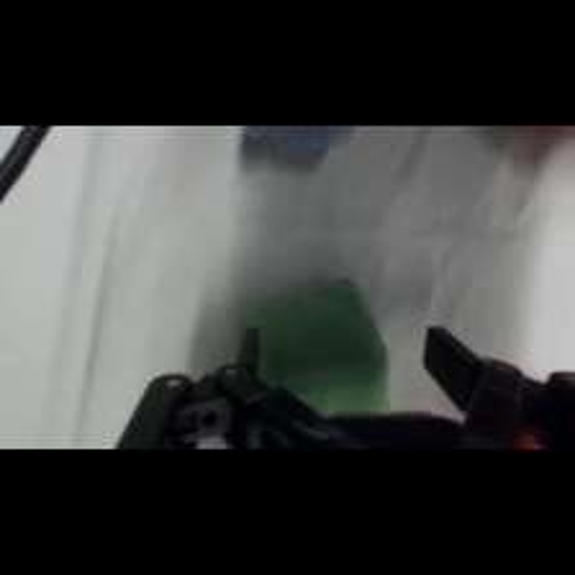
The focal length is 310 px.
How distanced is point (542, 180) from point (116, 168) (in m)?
0.292

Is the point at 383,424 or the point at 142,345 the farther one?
the point at 142,345

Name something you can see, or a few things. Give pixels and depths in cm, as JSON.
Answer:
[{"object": "green triangle", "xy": [319, 345], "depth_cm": 16.9}]

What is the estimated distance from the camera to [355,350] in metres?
0.168

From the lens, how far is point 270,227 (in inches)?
8.12

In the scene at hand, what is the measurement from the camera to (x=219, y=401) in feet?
0.323

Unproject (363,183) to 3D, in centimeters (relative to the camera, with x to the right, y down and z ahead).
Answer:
(5.1, -7.3, 21.1)

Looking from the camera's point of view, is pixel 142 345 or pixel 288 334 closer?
pixel 288 334

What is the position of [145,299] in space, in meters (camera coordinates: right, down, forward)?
(-0.093, 0.005, 0.200)

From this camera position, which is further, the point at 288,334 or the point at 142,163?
the point at 142,163

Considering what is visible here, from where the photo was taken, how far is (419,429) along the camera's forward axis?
0.278ft

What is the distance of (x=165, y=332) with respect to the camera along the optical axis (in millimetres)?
201

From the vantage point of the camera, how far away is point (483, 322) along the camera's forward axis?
0.716 feet

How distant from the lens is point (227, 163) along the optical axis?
0.204 m

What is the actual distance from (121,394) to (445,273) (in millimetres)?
230

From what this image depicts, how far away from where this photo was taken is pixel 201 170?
0.665 ft

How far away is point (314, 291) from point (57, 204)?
17.1 centimetres

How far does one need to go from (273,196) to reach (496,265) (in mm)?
164
